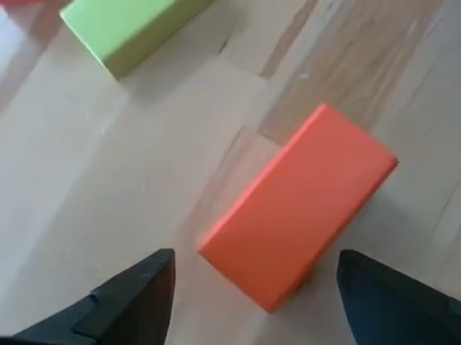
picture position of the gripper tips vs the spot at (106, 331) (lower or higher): higher
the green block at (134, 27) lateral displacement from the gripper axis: left 0.046 m
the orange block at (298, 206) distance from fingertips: 0.022 m
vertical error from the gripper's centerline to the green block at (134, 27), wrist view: up 0.072 m
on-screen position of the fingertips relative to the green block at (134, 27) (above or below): below
